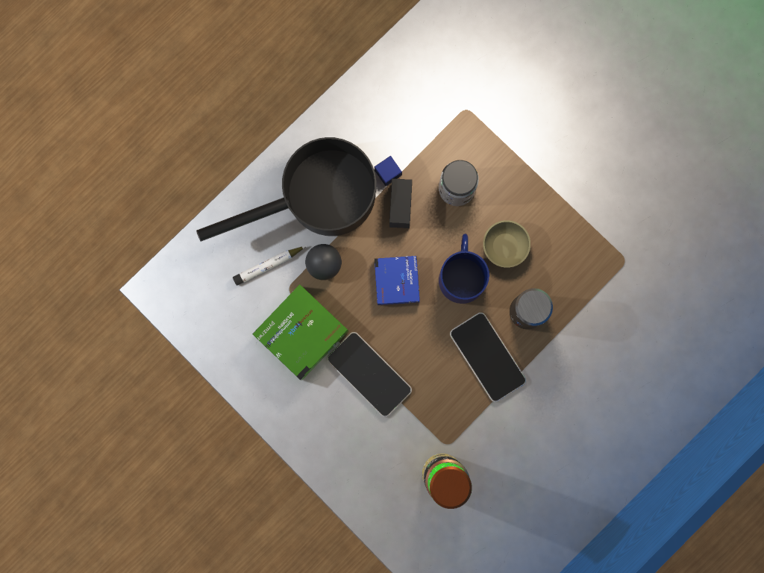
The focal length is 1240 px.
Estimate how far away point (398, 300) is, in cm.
226.7
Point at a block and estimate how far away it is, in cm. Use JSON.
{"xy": [388, 170], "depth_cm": 227.9}
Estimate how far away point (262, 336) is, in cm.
224.1
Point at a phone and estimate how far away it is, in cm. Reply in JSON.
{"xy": [369, 374], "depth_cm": 227.5}
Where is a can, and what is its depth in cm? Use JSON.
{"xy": [531, 309], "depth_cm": 216.9}
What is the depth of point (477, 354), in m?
2.276
